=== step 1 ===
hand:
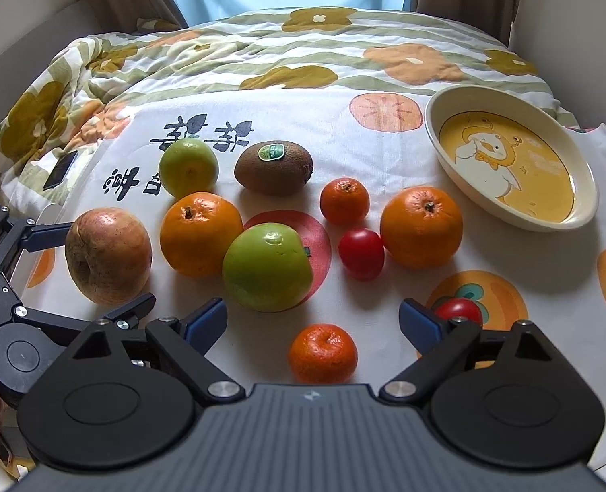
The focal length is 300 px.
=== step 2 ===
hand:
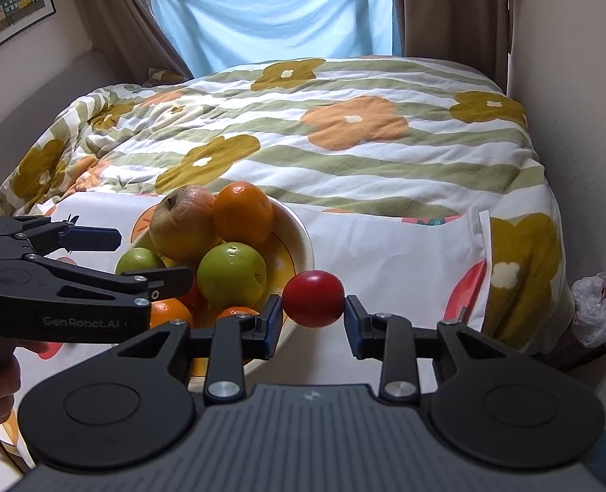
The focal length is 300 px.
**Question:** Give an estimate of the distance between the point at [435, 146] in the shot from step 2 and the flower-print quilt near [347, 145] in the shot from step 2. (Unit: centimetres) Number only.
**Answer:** 20.9

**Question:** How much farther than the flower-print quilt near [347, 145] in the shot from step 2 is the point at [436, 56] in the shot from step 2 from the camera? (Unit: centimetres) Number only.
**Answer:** 33.5

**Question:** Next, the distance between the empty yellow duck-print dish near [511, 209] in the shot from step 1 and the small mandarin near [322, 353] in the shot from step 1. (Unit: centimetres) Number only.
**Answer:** 16.4

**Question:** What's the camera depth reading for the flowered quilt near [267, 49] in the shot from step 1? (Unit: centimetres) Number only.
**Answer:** 81.2

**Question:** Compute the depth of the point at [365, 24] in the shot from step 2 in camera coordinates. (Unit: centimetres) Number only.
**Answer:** 111.3

